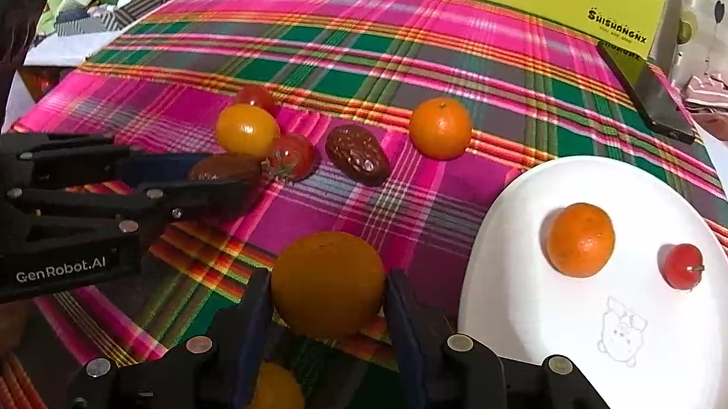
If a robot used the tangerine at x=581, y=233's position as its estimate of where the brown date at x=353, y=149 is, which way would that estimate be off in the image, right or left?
Right.

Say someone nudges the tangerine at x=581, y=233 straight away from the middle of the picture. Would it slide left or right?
Right.

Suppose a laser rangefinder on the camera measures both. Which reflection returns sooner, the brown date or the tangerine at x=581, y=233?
The tangerine.

